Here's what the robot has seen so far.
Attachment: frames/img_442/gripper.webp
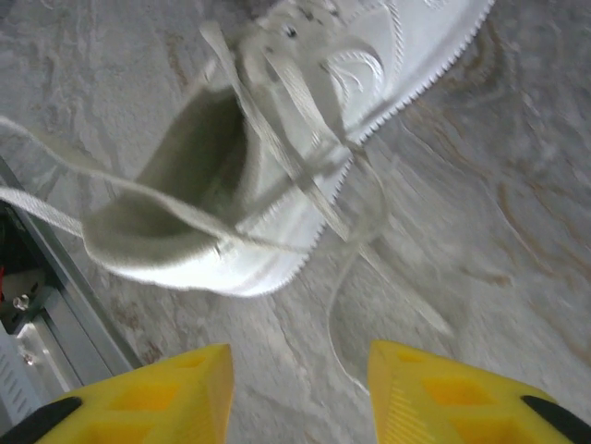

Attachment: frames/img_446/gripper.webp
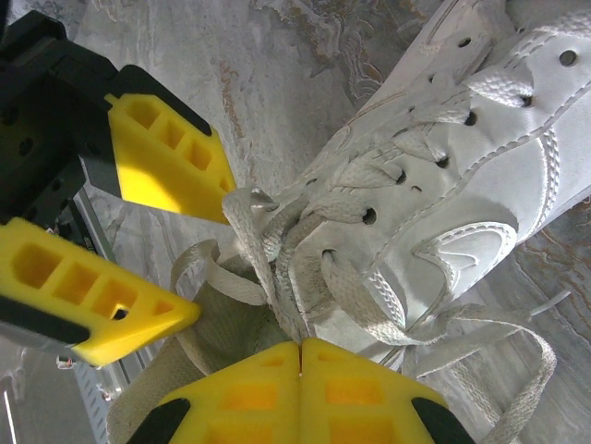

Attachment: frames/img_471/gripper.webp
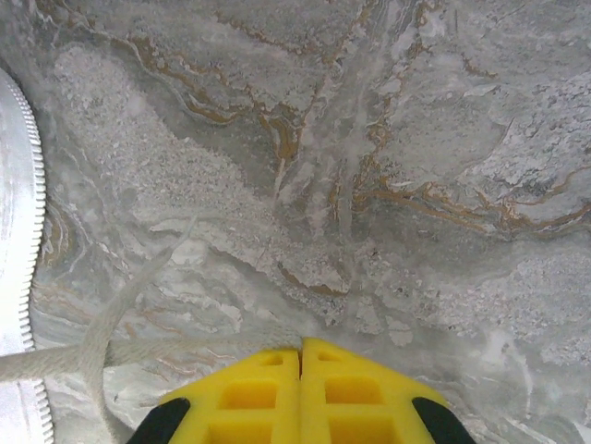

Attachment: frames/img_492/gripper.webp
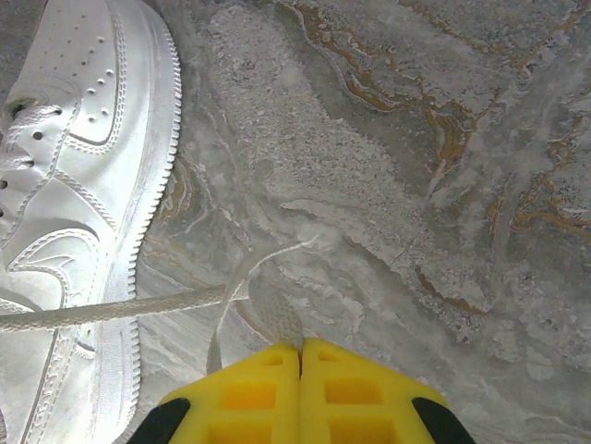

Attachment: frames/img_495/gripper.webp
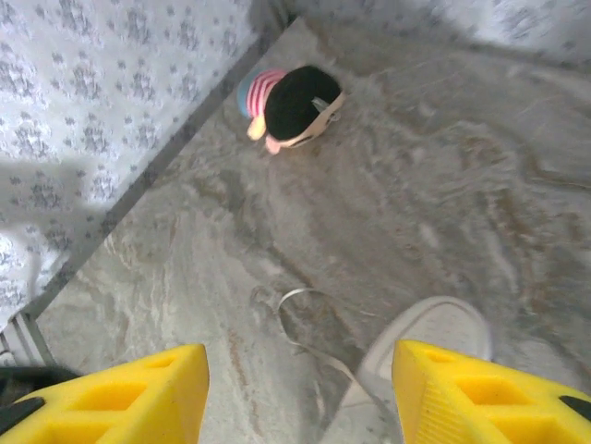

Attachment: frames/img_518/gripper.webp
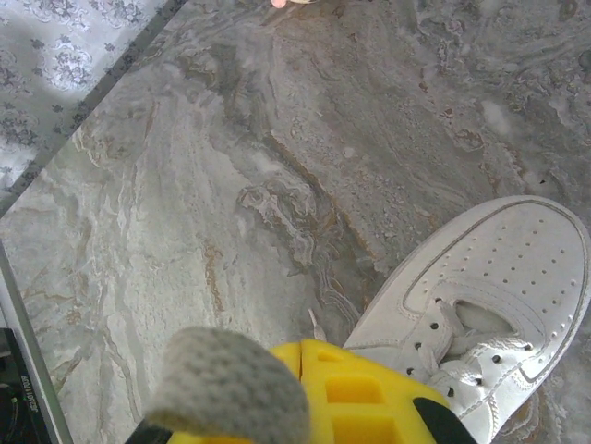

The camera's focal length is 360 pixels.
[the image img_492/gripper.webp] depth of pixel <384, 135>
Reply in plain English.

The camera depth at pixel <384, 135> is 193 millimetres.

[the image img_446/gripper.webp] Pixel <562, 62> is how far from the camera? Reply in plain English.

Pixel <562, 62> appears at a camera distance of 95 millimetres.

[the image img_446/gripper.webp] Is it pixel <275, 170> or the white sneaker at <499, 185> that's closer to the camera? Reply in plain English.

Between pixel <275, 170> and the white sneaker at <499, 185>, the lens is nearest to the white sneaker at <499, 185>.

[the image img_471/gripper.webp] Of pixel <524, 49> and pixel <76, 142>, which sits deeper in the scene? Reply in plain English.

Between pixel <524, 49> and pixel <76, 142>, the object deeper in the scene is pixel <76, 142>.

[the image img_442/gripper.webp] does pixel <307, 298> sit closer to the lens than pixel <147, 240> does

no

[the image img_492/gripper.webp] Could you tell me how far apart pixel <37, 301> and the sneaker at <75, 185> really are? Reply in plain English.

As the crow flies, pixel <37, 301> to the sneaker at <75, 185> is 55 millimetres.

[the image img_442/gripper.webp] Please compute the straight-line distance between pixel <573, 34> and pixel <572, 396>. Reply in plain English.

A straight line from pixel <573, 34> to pixel <572, 396> would be 182 millimetres long.

